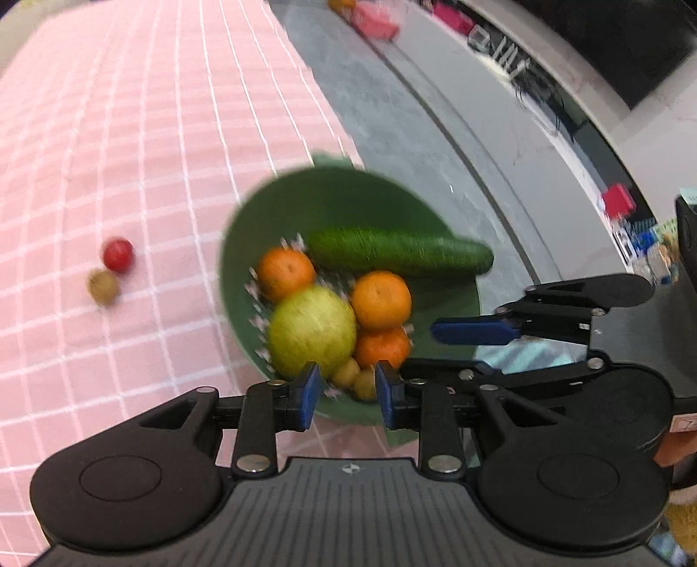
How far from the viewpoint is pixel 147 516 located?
41mm

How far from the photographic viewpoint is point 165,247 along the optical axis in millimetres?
241

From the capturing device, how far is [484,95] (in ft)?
3.947

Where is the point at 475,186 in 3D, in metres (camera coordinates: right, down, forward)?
(0.481, -0.403, 1.144)

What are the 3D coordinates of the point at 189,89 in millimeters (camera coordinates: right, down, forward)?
(-203, -255, 317)

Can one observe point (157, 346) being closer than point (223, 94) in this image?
Yes

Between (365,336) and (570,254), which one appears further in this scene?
(570,254)

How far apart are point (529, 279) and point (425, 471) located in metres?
1.191

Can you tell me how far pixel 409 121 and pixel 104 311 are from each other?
50.01 inches

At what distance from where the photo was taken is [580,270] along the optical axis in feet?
3.507

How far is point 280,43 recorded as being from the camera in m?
0.431

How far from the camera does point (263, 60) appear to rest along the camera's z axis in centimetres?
39.1

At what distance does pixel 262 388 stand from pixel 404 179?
101.0 centimetres

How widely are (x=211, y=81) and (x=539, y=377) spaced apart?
0.464m

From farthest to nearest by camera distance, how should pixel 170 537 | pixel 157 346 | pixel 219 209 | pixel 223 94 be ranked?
pixel 223 94 > pixel 219 209 > pixel 157 346 > pixel 170 537

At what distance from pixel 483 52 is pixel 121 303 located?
1.795 m

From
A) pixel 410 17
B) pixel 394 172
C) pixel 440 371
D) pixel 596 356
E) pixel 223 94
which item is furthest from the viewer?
pixel 410 17

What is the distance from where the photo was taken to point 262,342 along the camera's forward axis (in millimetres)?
232

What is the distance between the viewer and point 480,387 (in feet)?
0.307

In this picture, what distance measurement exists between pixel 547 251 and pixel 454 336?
4.169 feet

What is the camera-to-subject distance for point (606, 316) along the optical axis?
5.04 inches

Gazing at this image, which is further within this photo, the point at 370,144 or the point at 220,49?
the point at 370,144

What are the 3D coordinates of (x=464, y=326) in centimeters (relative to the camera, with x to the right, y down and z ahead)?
(6.9, 2.1, 18.9)
